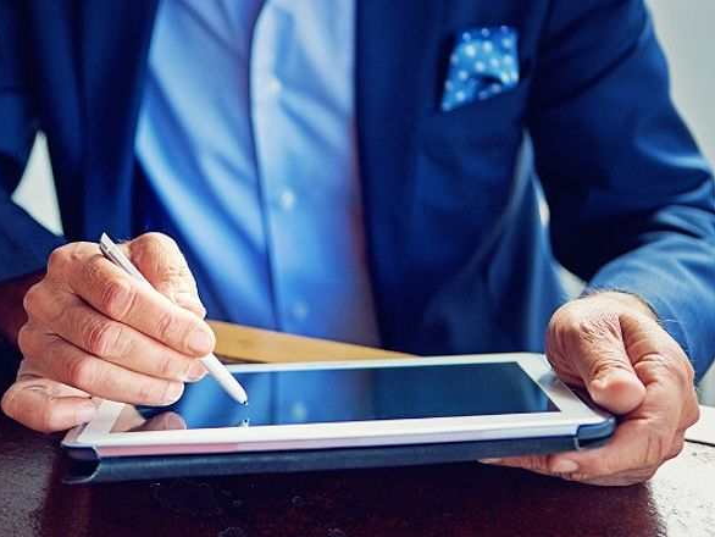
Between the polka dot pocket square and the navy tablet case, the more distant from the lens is the polka dot pocket square.
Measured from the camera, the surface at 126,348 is 62.0 centimeters away.
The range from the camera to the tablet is 59.9 centimeters.
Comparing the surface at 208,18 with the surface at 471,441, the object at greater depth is the surface at 208,18.
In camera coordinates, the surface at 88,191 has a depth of 90.5 centimeters.
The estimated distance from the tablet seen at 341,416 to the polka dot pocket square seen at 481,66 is 29.6 centimeters.
